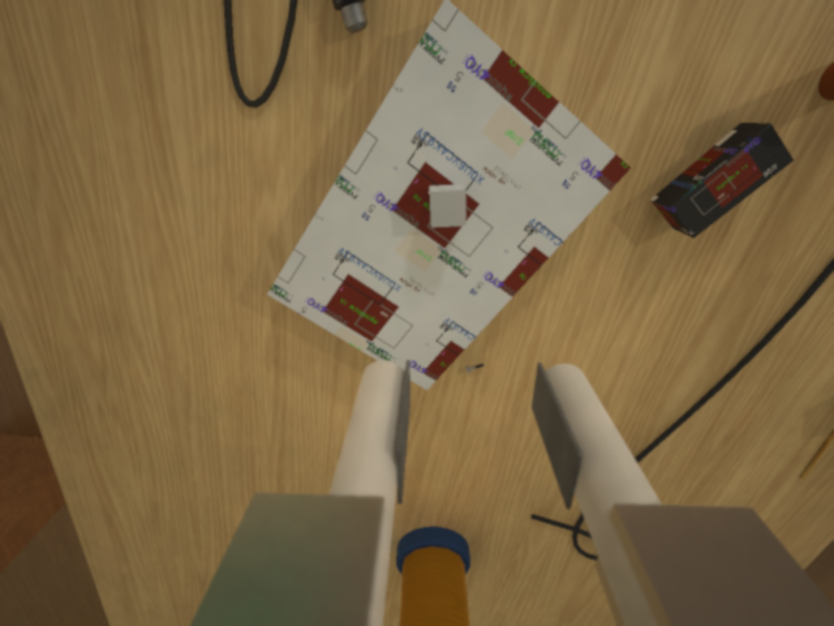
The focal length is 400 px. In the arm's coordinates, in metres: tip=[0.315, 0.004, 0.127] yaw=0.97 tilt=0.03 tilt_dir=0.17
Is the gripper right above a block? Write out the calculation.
Block: at (447, 205)
Spot straight below the gripper: (443, 219)
Gap right in the picture ~ 0.002 m
Gap up in the picture ~ 0.015 m
Picture right, in the arm's axes = (cos(yaw), sin(yaw)) = (cos(0.97), sin(0.97)) = (0.565, 0.825)
Picture up, in the arm's axes = (-sin(yaw), cos(yaw)) = (-0.825, 0.565)
Move = gap right * picture right + gap up * picture up = 0.002 * (0.565, 0.825) + 0.015 * (-0.825, 0.565) = (-0.011, 0.010) m
Goal = tip + move = (0.315, 0.004) + (-0.011, 0.010) = (0.304, 0.014) m
Distance to move = sqrt((-0.011)**2 + 0.010**2) = 0.015 m
Lined up (within 0.02 m)? 0.015 < 0.02, so yes
